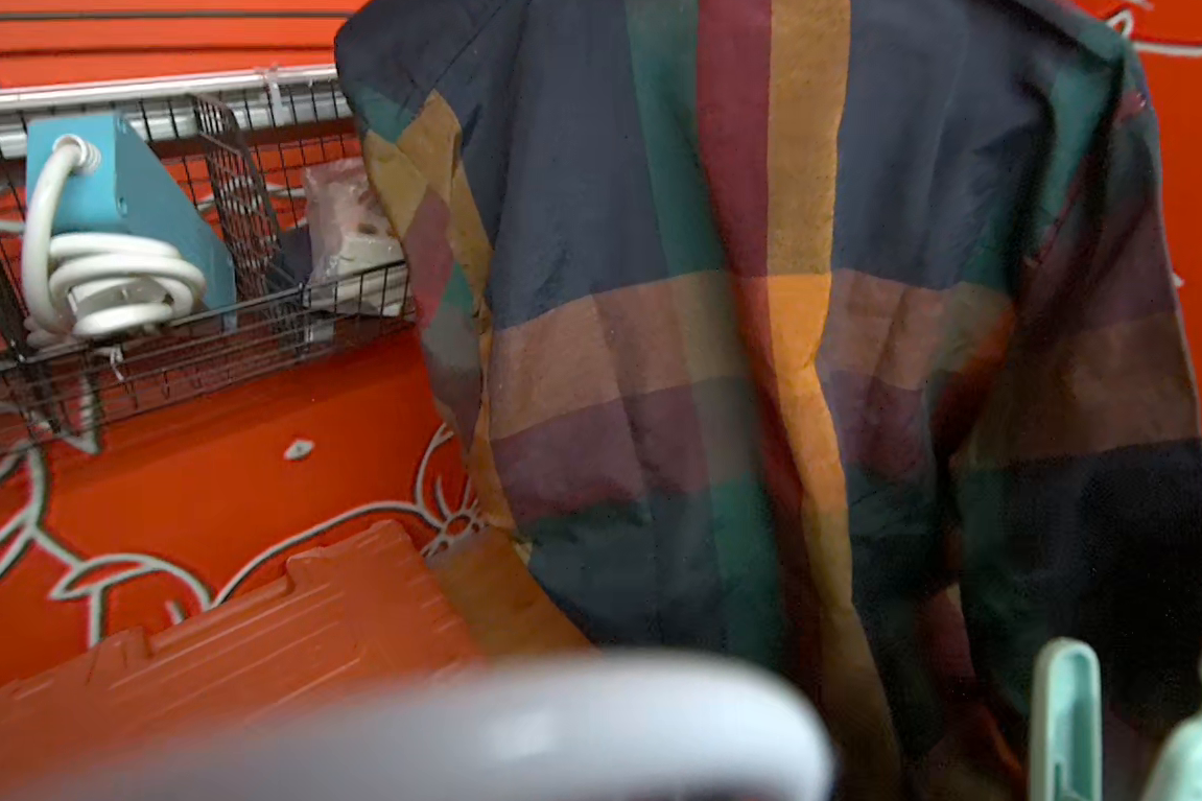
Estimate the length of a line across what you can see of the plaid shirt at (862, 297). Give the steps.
Actual size ≈ 34.8 cm
Endpoints: (450, 422), (1158, 208)
Size in pixels = √((1158 - 450)² + (422 - 208)²) = 740 px
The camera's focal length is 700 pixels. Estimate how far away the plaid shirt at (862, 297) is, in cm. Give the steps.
Depth = focal length × actual size / size in pixels = 700 × 34.8 / 740 = 32.9 cm
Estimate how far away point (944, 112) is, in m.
0.332
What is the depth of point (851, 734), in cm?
34.2
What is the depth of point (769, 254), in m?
0.314
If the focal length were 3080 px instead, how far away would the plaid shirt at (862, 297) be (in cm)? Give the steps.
Depth = focal length × actual size / size in pixels = 3080 × 34.8 / 740 = 144.8 cm
